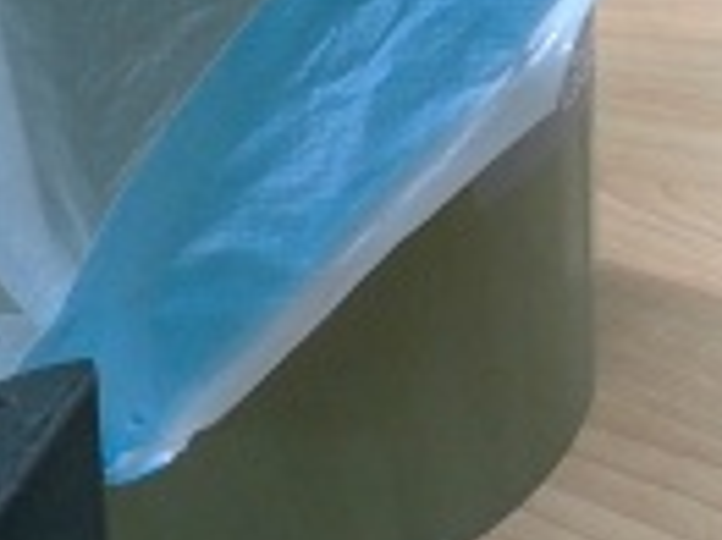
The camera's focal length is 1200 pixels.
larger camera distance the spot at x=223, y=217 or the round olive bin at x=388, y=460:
round olive bin at x=388, y=460
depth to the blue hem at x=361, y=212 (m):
0.14
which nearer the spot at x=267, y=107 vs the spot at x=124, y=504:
spot at x=267, y=107
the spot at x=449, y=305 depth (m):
0.21
